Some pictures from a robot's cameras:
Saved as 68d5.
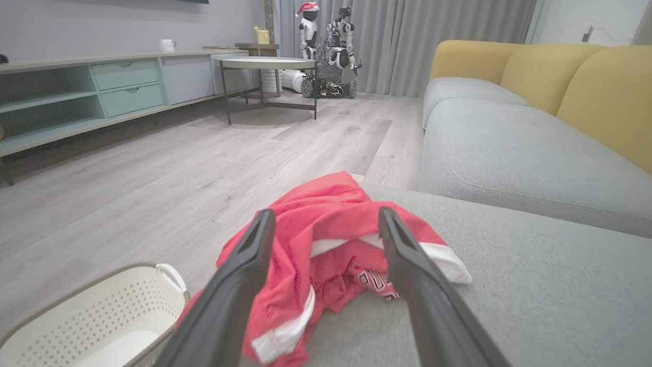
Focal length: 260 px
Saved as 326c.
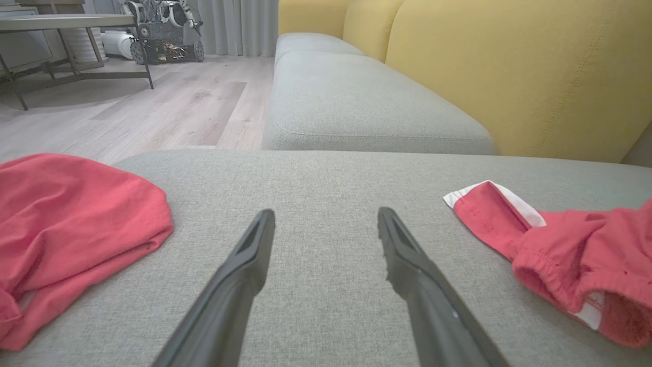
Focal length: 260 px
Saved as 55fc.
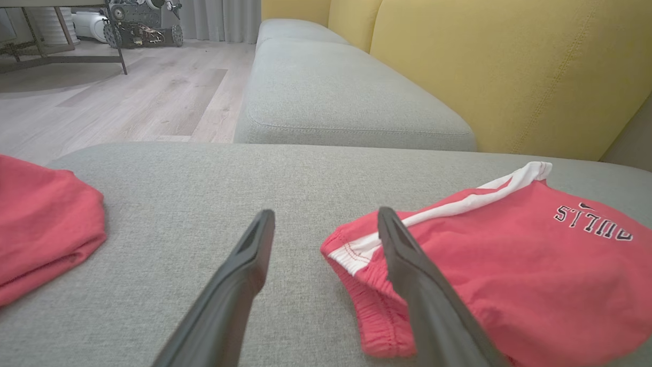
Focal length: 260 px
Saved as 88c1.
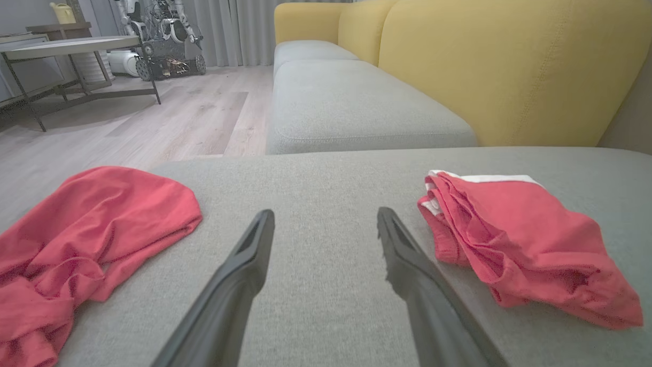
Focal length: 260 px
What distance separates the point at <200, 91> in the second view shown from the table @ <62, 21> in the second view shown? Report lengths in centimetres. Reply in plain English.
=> ~79.4cm
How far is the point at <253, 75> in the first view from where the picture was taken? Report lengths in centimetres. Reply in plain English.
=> Somewhere near 272.1cm.
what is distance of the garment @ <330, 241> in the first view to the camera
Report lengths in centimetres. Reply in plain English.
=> 23.3cm from the camera.
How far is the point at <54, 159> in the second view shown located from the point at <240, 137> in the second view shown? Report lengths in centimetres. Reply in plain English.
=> Looks like 112.0cm.
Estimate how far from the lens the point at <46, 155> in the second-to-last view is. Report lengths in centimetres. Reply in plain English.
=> I'd estimate 89.6cm.
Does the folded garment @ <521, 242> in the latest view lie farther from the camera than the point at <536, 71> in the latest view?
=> no
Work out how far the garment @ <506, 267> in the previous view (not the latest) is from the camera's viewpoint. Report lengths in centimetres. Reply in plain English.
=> The camera is 16.8cm from the garment @ <506, 267> in the previous view (not the latest).
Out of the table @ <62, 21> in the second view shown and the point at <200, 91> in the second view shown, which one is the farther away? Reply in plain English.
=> The point at <200, 91> in the second view shown lies farther out.
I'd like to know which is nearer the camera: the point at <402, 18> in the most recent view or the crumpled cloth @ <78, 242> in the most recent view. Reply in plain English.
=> Going with the crumpled cloth @ <78, 242> in the most recent view.
